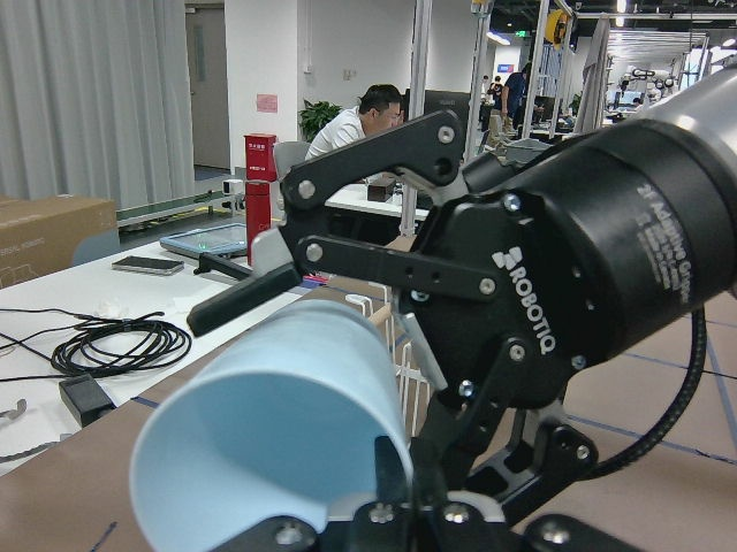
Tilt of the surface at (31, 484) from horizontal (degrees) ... 0°
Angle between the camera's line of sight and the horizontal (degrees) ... 20°
